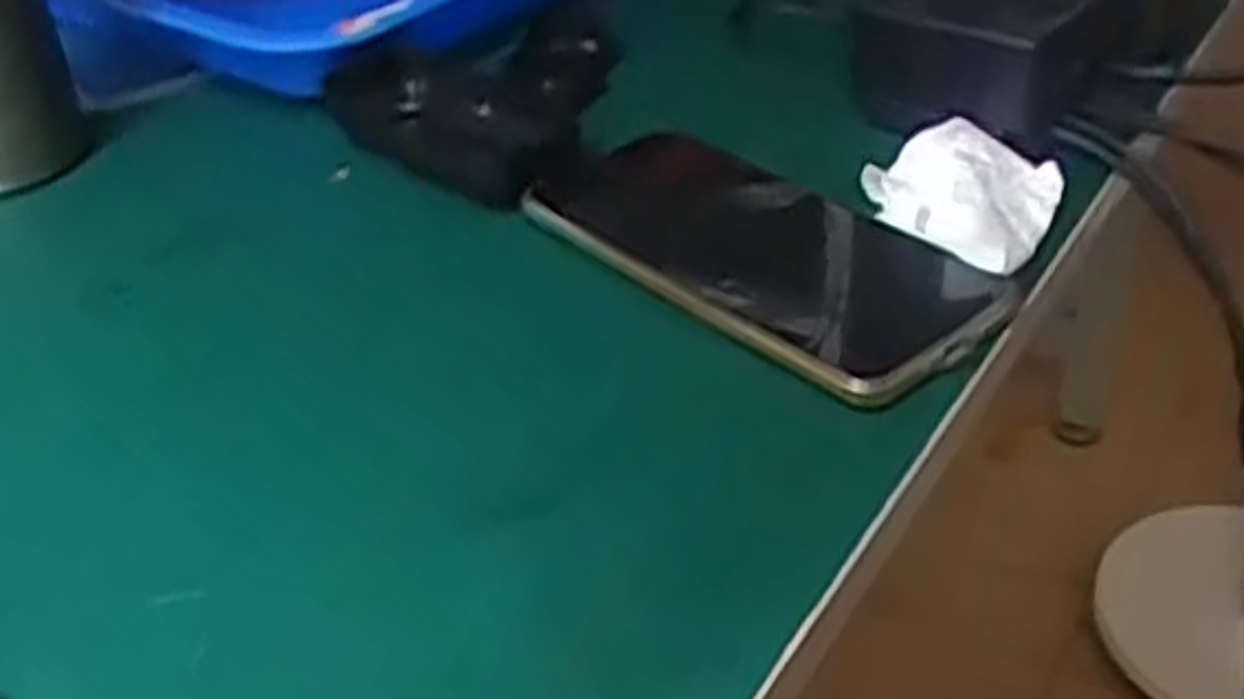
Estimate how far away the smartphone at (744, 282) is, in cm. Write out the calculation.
Opposite edges: (552, 172), (966, 358)
Actual span across the line of sight ≈ 14.9 cm
Apparent span = √((966 - 552)² + (358 - 172)²) = 454 px
Focal length ≈ 1310 px
Distance from the camera = focal length · actual span / apparent span = 1310 · 14.9 / 454 = 43.0 cm
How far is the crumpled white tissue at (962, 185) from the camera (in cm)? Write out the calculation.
Opposite edges: (867, 163), (1039, 245)
Actual span across the line of sight ≈ 6.4 cm
Apparent span = √((1039 - 867)² + (245 - 163)²) = 191 px
Distance from the camera = focal length · actual span / apparent span = 1310 · 6.4 / 191 = 43.9 cm
